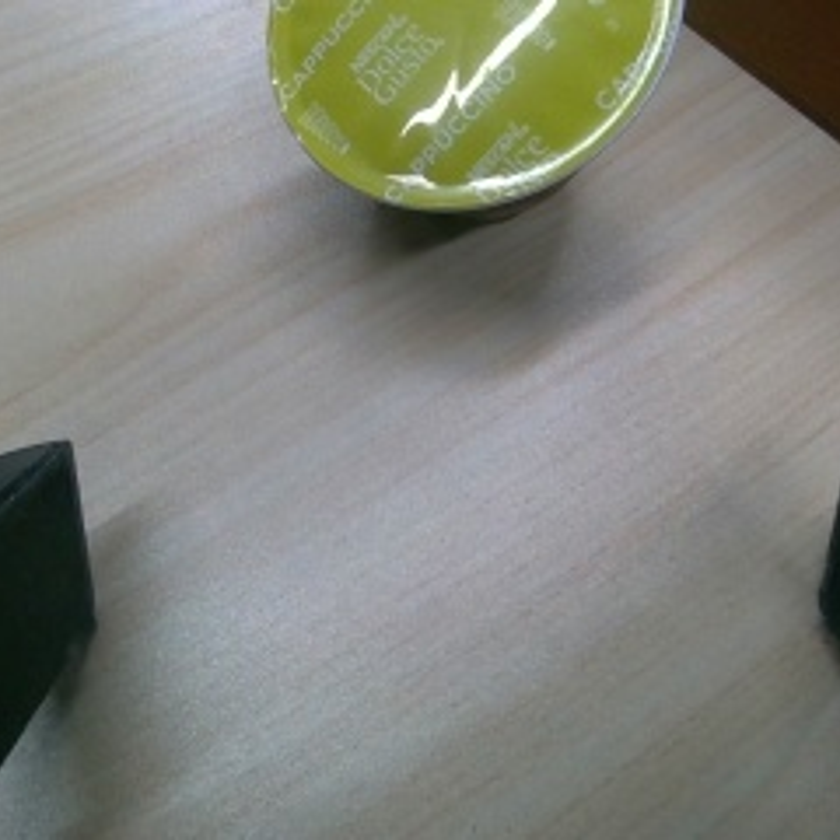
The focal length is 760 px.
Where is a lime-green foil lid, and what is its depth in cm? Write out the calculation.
Pixel: (453, 99)
Edge pixels: (281, 105), (638, 105)
Span in the image = 638 - 281 = 357 px
Real span ≈ 4.6 cm
Depth = focal length * real span / span in the image = 760 * 4.6 / 357 = 9.8 cm
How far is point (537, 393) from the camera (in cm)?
11.2
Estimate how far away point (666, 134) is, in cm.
13.6
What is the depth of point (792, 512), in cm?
10.4
